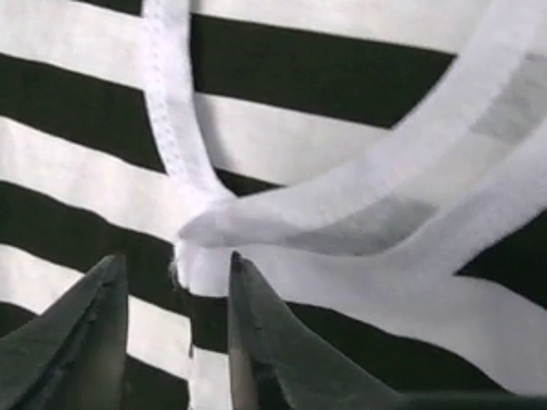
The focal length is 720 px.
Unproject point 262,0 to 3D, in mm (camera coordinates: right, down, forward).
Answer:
(-3, -50, 174)

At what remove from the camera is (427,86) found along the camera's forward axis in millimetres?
167

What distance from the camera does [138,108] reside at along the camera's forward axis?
18.8 centimetres

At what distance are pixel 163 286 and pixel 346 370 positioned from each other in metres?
0.117

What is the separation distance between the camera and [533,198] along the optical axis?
163 mm

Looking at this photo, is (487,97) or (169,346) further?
(169,346)

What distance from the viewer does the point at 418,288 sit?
0.578 feet

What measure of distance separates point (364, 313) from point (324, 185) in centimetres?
3.3

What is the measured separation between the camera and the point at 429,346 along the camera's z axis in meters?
0.176

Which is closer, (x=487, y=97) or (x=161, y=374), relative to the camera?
(x=487, y=97)

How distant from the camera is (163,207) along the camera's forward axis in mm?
195

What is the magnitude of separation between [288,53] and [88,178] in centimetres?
6.7

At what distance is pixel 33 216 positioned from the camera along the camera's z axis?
209 mm

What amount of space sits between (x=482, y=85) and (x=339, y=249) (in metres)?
0.051

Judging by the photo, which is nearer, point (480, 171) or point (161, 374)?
point (480, 171)

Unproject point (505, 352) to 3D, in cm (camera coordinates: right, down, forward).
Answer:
(5.3, 3.4, 17.2)

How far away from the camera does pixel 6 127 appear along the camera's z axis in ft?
0.670

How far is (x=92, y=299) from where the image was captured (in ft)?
0.376

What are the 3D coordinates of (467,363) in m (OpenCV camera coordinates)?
(0.045, 0.037, 0.175)

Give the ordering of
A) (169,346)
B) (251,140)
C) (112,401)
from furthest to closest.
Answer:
(169,346), (251,140), (112,401)

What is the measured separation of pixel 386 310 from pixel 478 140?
4.6 cm

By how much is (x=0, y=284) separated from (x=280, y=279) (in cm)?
9.5

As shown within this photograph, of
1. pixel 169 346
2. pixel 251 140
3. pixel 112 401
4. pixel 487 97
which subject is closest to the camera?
pixel 112 401
